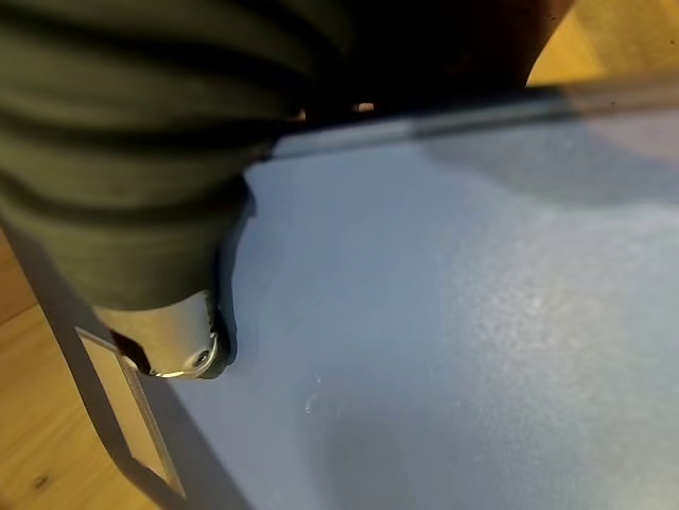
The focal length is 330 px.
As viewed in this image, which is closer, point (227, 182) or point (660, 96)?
point (660, 96)

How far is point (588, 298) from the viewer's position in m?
0.047

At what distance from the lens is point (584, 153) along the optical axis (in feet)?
0.136

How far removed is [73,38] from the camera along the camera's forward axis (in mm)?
39

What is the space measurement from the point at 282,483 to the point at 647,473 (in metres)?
0.117

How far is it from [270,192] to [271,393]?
2.26 inches

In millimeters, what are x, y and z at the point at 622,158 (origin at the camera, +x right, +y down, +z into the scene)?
(36, -14, 40)

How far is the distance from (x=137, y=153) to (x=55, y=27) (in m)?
0.016

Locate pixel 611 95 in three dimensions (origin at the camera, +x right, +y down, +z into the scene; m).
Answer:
(0.033, -0.021, 0.038)

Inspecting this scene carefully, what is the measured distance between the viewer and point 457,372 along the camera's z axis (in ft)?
0.202

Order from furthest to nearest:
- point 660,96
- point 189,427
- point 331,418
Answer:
1. point 189,427
2. point 331,418
3. point 660,96

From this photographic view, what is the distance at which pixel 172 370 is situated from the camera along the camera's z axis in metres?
0.091

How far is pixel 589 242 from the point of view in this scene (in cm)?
4.4

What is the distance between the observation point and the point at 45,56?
0.040 metres

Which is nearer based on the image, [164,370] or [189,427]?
[164,370]

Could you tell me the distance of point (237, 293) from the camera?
8.4 centimetres

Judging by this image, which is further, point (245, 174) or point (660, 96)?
point (245, 174)

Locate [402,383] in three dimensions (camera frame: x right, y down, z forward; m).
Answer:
(0.016, 0.023, 0.069)

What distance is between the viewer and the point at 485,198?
48 millimetres

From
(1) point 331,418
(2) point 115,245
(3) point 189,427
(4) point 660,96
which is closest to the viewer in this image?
(4) point 660,96

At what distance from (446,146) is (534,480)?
63 millimetres

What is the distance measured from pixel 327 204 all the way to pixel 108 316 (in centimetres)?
5.6

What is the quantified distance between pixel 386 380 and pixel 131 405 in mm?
164
